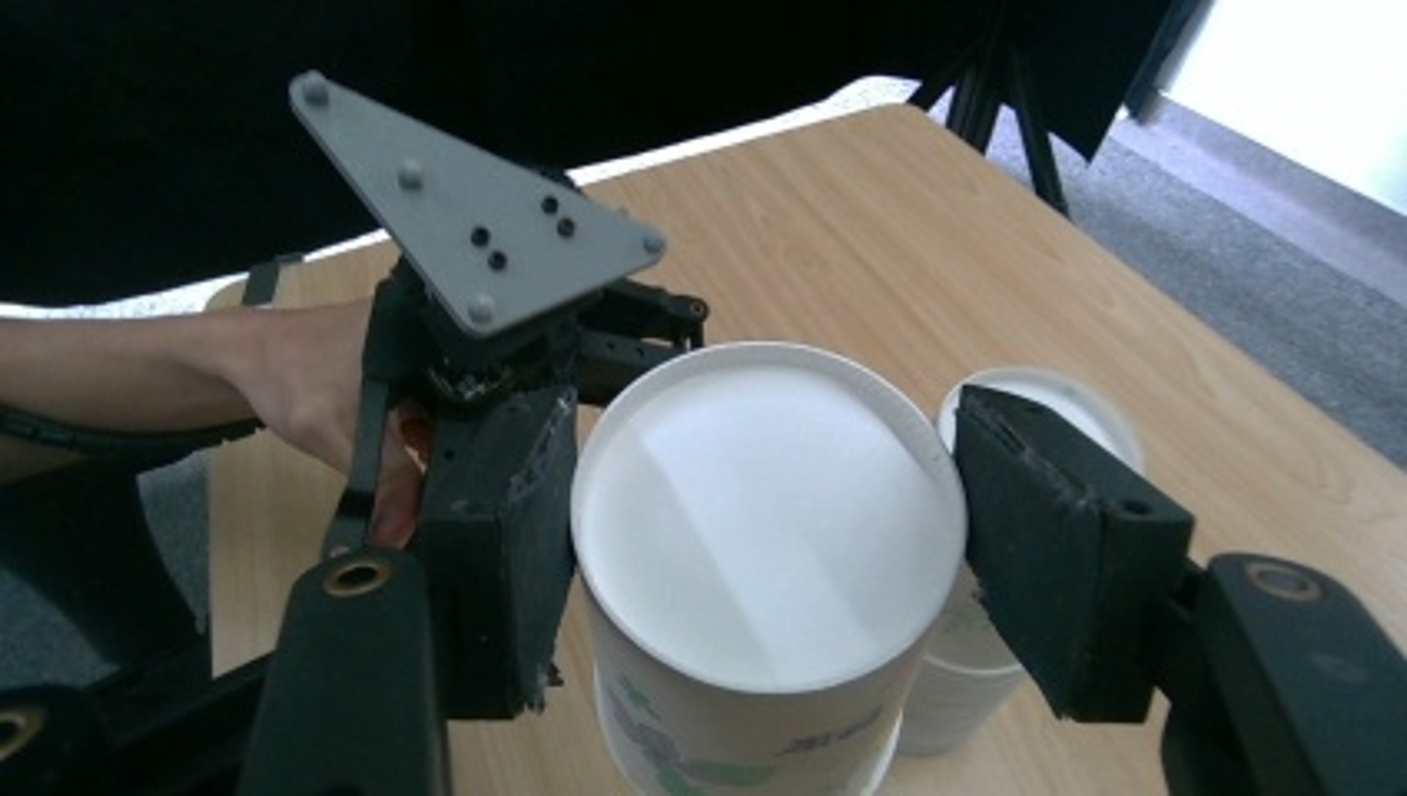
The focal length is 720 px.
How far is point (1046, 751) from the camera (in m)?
0.306
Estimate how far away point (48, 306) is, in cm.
112.3
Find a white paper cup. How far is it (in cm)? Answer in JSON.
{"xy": [768, 509], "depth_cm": 8.9}
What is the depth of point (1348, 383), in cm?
122.2
